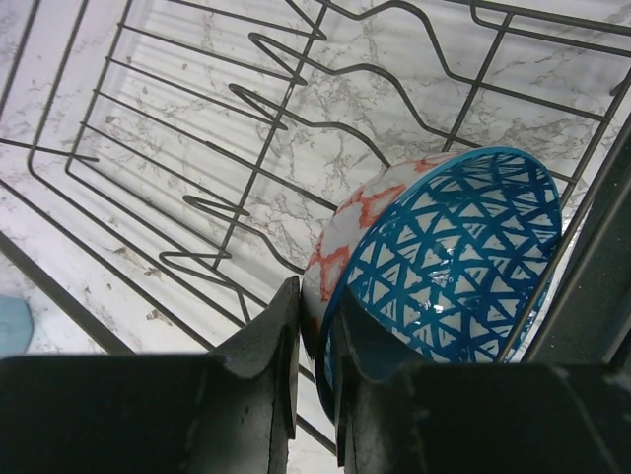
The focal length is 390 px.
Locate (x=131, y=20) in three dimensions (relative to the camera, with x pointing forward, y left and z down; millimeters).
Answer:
(356, 176, -203)

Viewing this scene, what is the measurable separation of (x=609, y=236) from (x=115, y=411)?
22.7 cm

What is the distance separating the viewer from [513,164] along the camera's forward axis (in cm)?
14.2

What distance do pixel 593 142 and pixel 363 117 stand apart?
0.419 ft

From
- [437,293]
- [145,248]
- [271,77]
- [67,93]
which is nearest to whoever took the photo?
[437,293]

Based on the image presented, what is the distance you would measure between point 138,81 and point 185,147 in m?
0.092

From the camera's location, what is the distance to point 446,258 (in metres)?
0.178

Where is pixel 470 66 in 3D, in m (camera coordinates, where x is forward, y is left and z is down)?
(0.224, -0.088, -0.100)

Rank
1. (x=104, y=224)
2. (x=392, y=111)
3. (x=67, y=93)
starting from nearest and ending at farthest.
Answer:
(x=392, y=111), (x=104, y=224), (x=67, y=93)

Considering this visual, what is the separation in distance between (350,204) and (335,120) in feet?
0.494

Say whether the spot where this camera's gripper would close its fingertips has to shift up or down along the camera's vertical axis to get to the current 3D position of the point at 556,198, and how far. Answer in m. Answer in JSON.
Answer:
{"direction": "up", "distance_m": 0.035}

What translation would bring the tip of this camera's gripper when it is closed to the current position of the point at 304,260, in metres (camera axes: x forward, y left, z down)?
(0.111, 0.010, -0.004)

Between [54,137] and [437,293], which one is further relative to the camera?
[54,137]

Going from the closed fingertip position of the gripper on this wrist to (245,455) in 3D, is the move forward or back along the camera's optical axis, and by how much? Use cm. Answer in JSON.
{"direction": "back", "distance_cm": 9.3}

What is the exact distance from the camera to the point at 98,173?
355 millimetres

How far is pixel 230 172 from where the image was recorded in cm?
29.2

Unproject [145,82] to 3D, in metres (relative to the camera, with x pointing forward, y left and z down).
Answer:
(0.341, 0.156, -0.138)

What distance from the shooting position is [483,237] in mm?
175

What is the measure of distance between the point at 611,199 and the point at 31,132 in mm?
517

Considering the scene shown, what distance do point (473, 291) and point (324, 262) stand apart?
3.89 inches

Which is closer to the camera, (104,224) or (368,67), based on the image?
(368,67)

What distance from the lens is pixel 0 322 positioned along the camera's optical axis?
1.146 feet

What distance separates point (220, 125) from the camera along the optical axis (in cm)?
30.0

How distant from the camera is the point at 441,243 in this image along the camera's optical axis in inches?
6.85

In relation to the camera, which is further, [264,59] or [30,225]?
[30,225]

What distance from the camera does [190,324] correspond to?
0.297 metres

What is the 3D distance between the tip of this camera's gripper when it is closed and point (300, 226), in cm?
11.8
